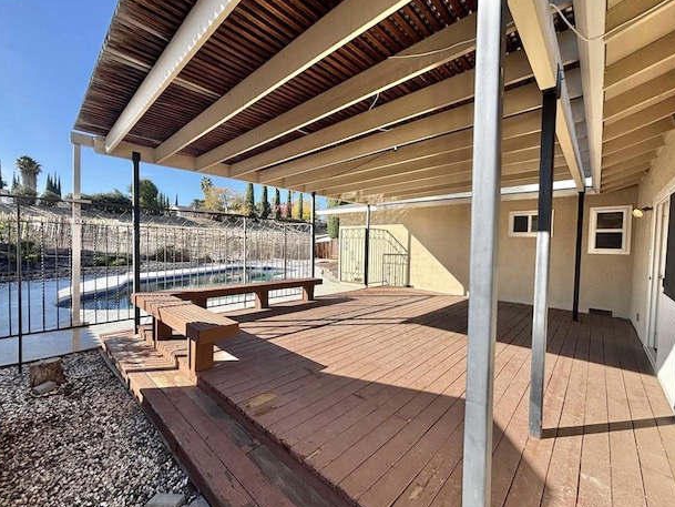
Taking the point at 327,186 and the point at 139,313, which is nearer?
the point at 139,313

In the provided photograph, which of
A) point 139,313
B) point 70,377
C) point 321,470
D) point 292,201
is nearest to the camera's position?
point 321,470

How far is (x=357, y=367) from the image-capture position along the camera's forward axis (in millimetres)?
3007

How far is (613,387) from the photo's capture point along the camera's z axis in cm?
272

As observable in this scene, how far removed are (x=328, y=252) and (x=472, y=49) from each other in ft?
54.3

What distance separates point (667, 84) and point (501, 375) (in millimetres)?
2697

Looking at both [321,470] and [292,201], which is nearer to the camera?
[321,470]

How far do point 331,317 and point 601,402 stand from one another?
3492 mm

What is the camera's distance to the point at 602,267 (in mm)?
5675

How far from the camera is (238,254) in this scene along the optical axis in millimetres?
7493

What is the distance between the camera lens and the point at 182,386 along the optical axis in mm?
2714

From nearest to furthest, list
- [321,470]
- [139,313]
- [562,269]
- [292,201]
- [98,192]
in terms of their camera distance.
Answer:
[321,470], [139,313], [562,269], [98,192], [292,201]

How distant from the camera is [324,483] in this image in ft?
5.19

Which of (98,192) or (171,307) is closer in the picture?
(171,307)

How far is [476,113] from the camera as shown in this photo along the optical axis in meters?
1.03

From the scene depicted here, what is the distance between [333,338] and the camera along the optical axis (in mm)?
3902

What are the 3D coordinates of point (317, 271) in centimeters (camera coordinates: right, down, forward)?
(-94, 86, 1393)

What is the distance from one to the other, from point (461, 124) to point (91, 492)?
13.9ft

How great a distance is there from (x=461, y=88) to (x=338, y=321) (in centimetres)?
358

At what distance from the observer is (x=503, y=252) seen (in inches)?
263

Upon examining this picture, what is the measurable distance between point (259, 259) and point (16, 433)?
18.1 feet

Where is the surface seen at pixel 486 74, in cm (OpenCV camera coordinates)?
(52, -62, 102)

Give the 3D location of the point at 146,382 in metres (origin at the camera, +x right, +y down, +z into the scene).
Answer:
(-1.79, 1.21, 2.76)
